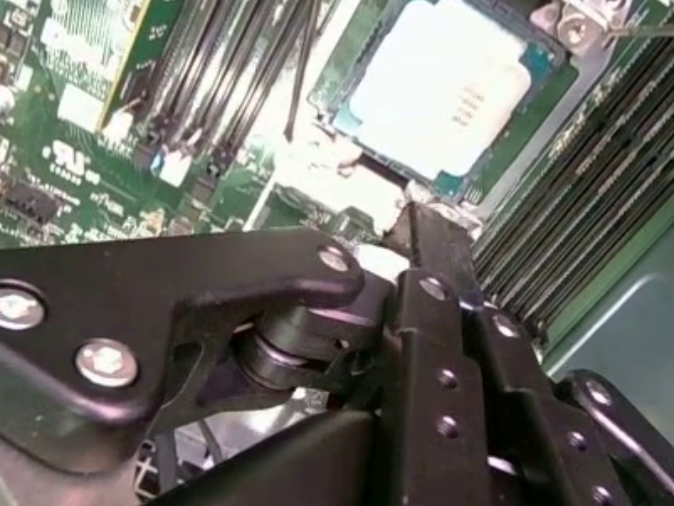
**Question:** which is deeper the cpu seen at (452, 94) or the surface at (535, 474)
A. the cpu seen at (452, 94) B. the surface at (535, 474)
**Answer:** A. the cpu seen at (452, 94)

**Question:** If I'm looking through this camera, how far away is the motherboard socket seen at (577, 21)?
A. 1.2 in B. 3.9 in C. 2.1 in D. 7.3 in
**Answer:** D. 7.3 in

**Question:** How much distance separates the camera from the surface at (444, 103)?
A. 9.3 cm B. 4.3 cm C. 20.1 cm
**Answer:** C. 20.1 cm

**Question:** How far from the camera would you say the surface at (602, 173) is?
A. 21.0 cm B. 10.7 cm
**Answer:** A. 21.0 cm

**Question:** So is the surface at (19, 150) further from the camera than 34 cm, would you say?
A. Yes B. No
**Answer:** B. No

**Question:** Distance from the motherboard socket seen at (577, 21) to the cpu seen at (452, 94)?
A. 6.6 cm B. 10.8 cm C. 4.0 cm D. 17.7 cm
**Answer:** C. 4.0 cm

